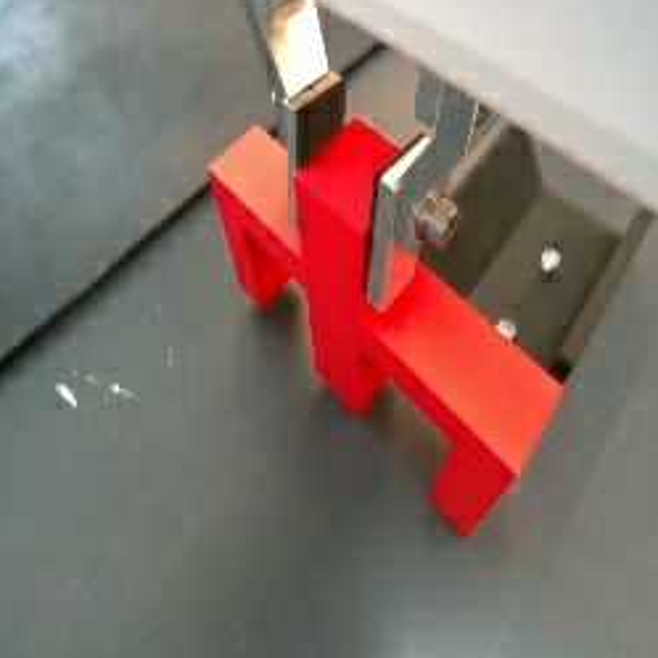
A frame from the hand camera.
Judging by depth only, is the surface at (495,527) nearer to the viewer than the surface at (355,315)? (Y/N) -> N
Given 50 cm, is the surface at (479,175) nearer the camera than that? (Y/N) -> Y
Is the surface at (619,619) less than 8 cm away from where the picture was taken? (Y/N) -> N
Work out how far the surface at (38,30) is from the camera's viewpoint. -> 24.0 cm
From this vantage point, how far off is the surface at (405,72)? -> 35.0 cm
From the surface at (38,30), how far is the surface at (405,72)? -> 26.3 cm
Give an estimate of the distance between the surface at (495,527) and the surface at (109,257). -> 24.7 cm
